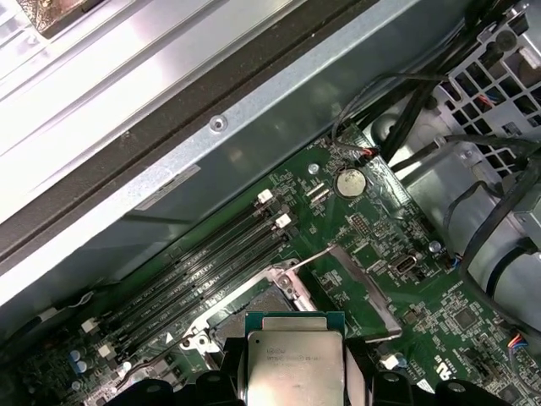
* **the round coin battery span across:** 2 centimetres
